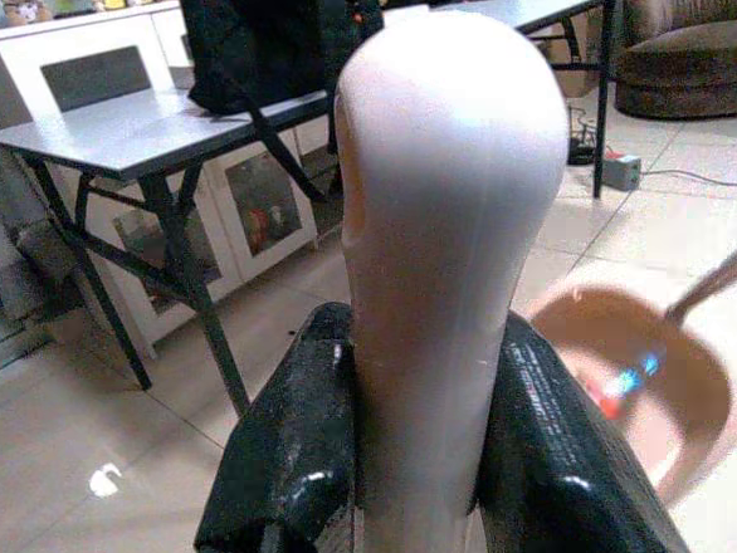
Is point (169,465) in front of point (267,101), as seen from the camera?
Answer: no
Give me the depth of point (330,4). (in millimeters)
Answer: 617 mm
Report the depth value at point (78,109). (in millimeters)
Answer: 1053 mm
What is the distance between the camera and point (345,400), in millimeters?
Answer: 66 mm
Quick one: point (10,537) nearer the lens than point (199,289)?
Answer: no
For the log: distance between point (330,4) and point (345,400), in millimeters?
Answer: 651 mm
